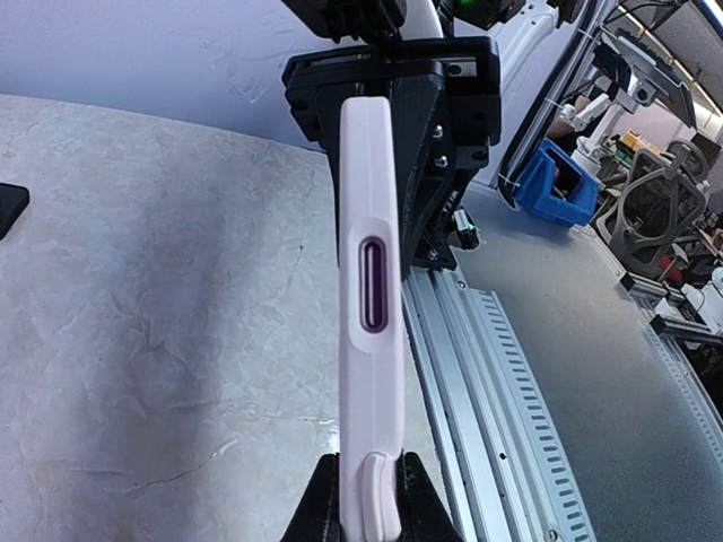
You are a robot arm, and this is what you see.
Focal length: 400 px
The case relative to the end effector axis, up/down, as seen from the wrist camera? Tell me briefly.
About 4.0 centimetres up.
